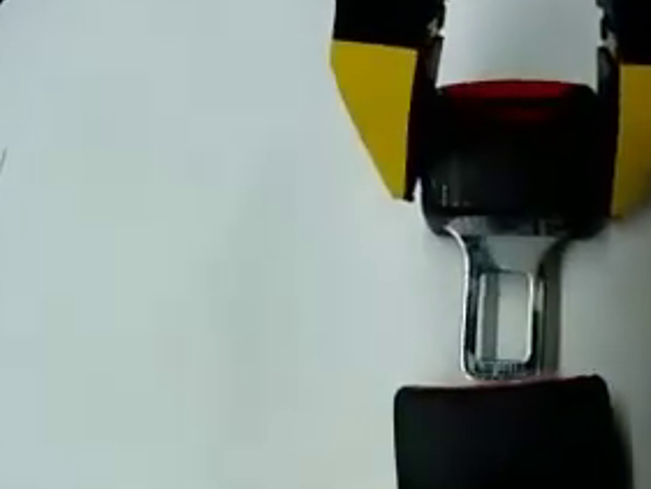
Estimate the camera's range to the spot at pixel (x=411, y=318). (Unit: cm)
About 14.8 centimetres.
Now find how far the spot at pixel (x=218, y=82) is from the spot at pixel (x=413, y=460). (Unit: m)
About 0.193 metres.
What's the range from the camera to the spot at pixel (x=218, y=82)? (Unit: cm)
About 22.9 centimetres.
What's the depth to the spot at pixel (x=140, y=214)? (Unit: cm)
About 22.1 centimetres.
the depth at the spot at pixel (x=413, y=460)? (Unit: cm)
About 10.2 centimetres.
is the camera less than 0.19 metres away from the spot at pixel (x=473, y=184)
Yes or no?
Yes.
